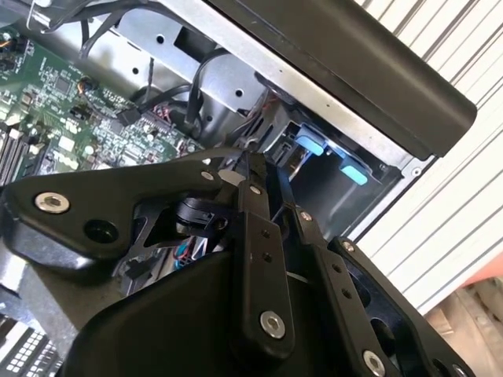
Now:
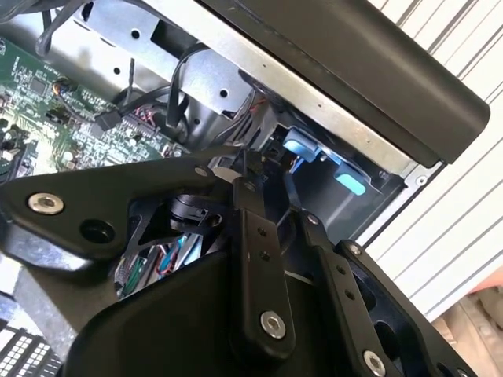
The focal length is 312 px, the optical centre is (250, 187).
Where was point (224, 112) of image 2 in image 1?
[239, 110]
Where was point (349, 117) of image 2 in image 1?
[353, 115]
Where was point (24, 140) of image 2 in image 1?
[48, 136]
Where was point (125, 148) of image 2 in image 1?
[142, 142]
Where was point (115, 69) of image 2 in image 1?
[134, 69]
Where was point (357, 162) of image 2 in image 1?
[360, 155]
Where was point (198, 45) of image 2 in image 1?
[217, 50]
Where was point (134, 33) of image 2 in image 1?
[158, 38]
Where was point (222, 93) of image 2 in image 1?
[238, 92]
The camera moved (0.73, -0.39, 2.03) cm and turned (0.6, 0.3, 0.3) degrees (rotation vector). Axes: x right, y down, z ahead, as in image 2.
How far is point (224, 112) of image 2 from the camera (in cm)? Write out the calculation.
In image 1: (239, 110)
Lens distortion: small
Without the rotation = (239, 110) rotated by (-0.6, -0.3, -0.3) degrees = (237, 114)
Shift in x = 237 - 224 = 13 px
Pixels from centre = 237 - 250 = -13 px
Depth = (focal length × move right - pixels from centre × move ahead) / shift = (312 × 0.73 - (-13) × 2.03) / 13 = (227.76 - (-26.39)) / 13 = 254.15 / 13 = 19.6 cm
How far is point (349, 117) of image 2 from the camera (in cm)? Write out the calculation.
In image 1: (353, 115)
Lens distortion: small
Without the rotation = (353, 115) rotated by (-0.6, -0.3, -0.3) degrees = (351, 118)
Shift in x = 351 - 349 = 2 px, too small to triangulate
Depth ≈ 13.3 cm
